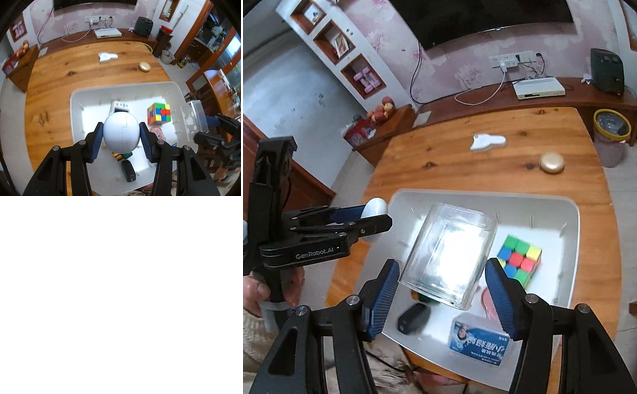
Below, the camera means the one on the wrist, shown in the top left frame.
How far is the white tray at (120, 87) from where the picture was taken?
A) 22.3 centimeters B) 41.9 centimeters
A
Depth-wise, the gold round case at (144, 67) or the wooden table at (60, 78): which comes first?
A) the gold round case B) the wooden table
B
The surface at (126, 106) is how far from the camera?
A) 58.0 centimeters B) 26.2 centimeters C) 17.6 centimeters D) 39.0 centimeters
B
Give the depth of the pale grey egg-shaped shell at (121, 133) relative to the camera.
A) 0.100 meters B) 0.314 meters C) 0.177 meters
A
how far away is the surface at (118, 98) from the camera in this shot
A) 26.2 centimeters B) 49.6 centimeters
A
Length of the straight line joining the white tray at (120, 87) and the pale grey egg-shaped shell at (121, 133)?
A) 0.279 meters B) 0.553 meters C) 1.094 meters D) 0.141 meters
D
